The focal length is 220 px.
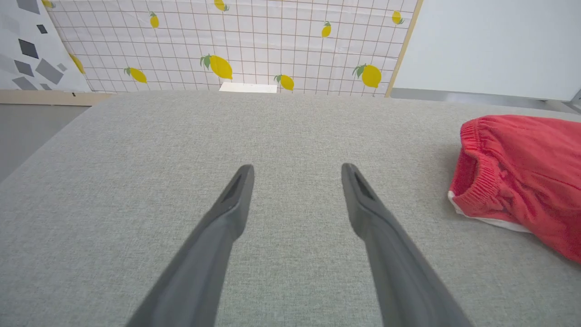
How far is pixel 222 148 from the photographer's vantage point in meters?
0.269

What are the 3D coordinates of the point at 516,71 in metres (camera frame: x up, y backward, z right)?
(0.409, -1.051, 1.136)

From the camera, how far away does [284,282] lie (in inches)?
6.53

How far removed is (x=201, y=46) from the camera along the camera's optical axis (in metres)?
0.801

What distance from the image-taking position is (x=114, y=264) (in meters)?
0.169

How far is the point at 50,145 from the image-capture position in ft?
0.931

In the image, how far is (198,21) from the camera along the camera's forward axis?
74.6 cm

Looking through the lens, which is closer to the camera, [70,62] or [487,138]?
[487,138]

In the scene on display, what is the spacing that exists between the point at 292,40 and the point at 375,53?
0.316 m

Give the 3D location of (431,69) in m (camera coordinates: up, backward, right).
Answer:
(0.408, -1.048, 0.682)

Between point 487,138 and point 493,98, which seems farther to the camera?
point 493,98

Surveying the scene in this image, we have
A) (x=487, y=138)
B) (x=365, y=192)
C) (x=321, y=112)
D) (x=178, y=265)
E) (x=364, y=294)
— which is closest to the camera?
(x=178, y=265)

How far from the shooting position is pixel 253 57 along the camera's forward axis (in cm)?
83.1

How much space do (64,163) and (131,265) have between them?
7.20 inches

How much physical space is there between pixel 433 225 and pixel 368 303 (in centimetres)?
10.0

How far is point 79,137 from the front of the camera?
0.291 m

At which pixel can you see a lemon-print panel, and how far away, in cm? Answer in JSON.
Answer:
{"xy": [272, 41], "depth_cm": 79.2}

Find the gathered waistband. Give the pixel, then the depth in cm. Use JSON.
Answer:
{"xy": [474, 164], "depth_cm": 21.8}

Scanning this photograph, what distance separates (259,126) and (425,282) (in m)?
0.275
